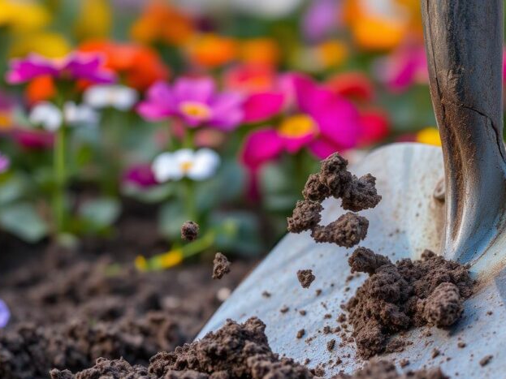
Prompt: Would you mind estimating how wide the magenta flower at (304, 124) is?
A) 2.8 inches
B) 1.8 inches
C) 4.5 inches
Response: A

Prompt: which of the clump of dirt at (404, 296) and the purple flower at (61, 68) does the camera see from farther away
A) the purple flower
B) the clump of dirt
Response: A

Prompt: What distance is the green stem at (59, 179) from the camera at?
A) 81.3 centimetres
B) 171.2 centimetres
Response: A

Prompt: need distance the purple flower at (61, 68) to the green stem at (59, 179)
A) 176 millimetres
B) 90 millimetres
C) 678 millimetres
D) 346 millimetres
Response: B

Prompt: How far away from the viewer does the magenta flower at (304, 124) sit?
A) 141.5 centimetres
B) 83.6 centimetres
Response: B

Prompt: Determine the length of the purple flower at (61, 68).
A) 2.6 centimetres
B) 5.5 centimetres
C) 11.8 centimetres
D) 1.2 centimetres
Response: B

